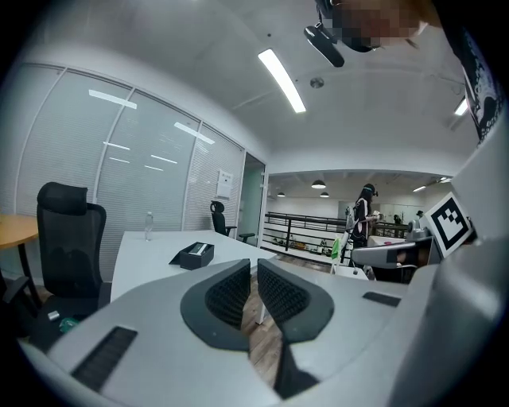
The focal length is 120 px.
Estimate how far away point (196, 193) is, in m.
1.660
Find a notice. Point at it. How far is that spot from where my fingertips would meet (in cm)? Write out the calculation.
Where the fingertips would meet: pixel (260, 257), depth ≈ 11.0 cm
Notice: pixel (224, 185), depth ≈ 206.7 cm
Forward = object depth - fingertip depth = 206.7 - 11.0 = 195.7 cm
Right of the fingertips ≈ -50.1 cm
Down from the fingertips ≈ -34.9 cm
Total distance = sqrt(forward^2 + right^2 + down^2) = sqrt(195.7^2 + (-50.1)^2 + (-34.9)^2) = 205.0 cm
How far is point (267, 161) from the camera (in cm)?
322.8
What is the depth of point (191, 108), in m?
1.432
